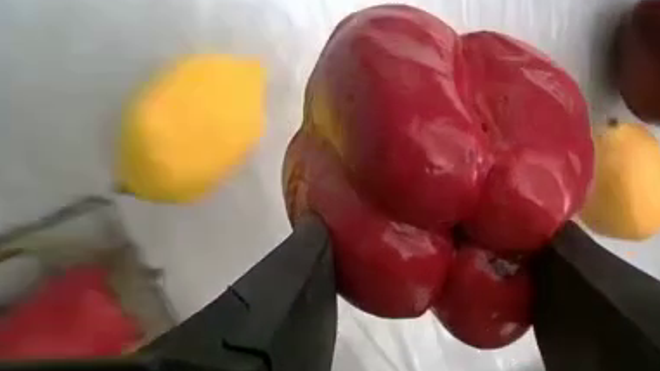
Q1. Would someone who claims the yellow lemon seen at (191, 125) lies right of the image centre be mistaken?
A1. yes

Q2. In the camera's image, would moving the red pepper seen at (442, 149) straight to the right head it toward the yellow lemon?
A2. no

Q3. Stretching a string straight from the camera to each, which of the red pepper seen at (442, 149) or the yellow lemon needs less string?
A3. the red pepper

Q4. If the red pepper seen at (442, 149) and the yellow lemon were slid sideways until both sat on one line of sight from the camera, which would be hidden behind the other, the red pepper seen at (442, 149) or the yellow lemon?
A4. the yellow lemon

